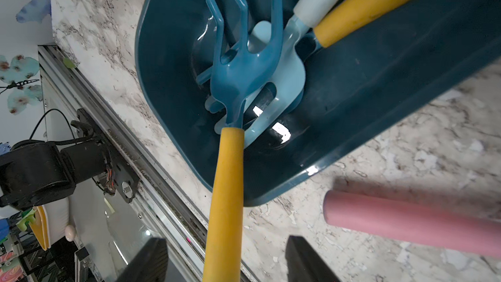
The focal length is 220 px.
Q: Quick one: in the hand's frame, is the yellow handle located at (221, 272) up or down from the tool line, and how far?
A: down: 0.04 metres
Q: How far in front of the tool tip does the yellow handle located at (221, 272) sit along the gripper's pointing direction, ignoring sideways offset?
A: around 0.02 metres
